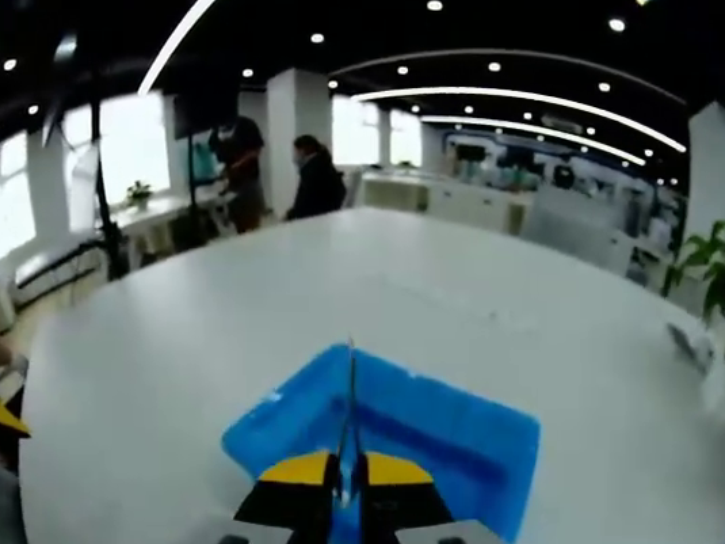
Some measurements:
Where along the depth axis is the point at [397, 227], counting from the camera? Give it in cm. Maybe 81.7 centimeters.
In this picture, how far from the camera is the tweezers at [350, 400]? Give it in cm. Roughly 21.8 centimeters from the viewpoint.
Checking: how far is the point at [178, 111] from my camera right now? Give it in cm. Maybe 138.5 centimeters.
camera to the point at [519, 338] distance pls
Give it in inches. The point at [519, 338] sits about 12.8 inches away.
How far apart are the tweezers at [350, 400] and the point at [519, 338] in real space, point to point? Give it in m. Just about 0.240 meters.
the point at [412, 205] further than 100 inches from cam yep
